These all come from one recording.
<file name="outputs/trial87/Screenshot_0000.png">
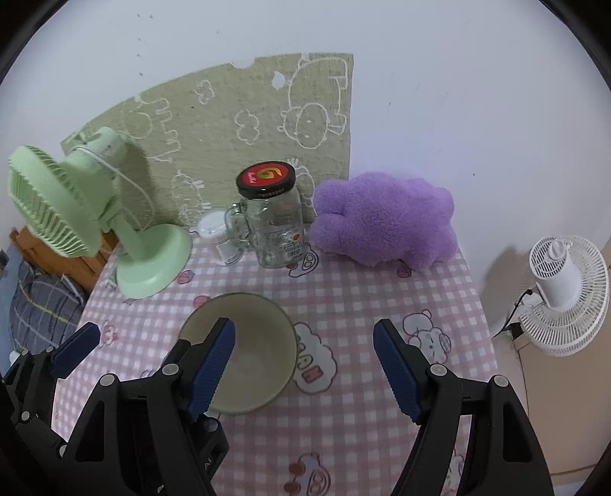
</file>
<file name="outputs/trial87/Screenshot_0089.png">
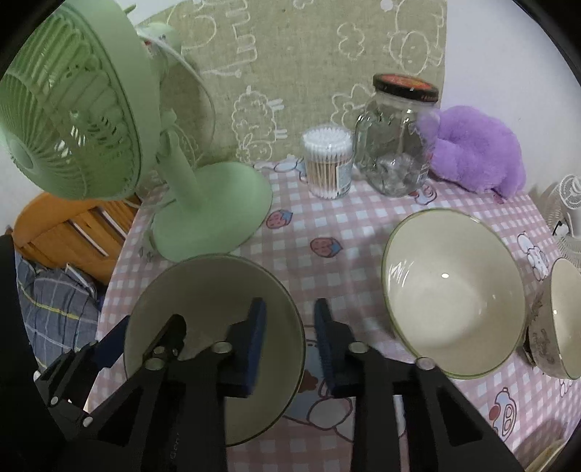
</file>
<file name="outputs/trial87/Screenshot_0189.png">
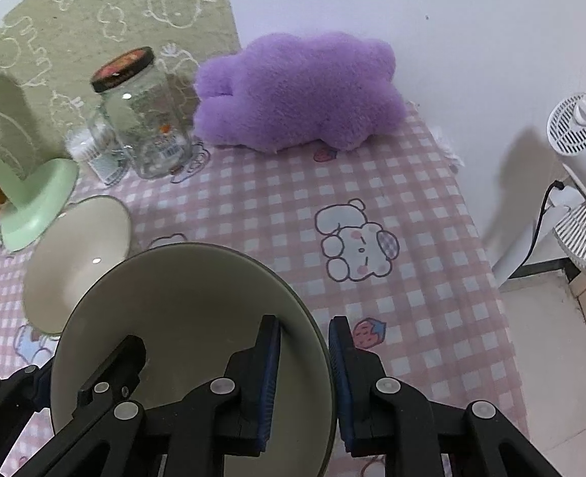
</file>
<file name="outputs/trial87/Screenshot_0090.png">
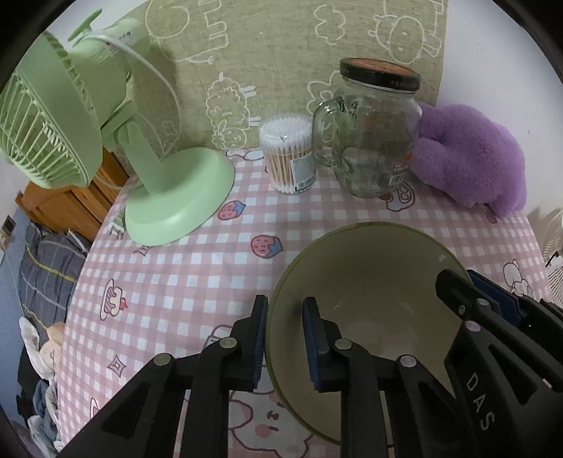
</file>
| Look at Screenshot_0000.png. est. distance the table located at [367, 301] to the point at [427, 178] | 22.7 cm |
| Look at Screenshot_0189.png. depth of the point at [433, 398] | 17.7 cm |
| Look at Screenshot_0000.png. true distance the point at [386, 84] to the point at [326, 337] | 34.0 cm |
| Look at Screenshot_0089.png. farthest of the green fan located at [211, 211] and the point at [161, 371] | the green fan located at [211, 211] |
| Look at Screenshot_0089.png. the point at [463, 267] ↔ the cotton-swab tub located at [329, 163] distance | 16.8 cm |
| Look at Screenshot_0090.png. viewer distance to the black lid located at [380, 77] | 11.2 cm |
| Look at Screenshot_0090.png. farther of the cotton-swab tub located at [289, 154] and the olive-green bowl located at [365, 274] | the cotton-swab tub |
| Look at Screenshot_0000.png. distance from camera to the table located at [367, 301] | 30.6 cm |
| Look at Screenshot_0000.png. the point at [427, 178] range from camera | 33.3 cm |
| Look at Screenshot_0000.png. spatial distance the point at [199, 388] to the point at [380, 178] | 32.2 cm |
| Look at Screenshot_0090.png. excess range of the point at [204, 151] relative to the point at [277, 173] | 5.4 cm |
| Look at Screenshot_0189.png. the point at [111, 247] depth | 24.0 cm |
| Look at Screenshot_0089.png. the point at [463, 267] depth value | 14.7 cm |
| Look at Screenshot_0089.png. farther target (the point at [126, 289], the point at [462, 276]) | the point at [126, 289] |
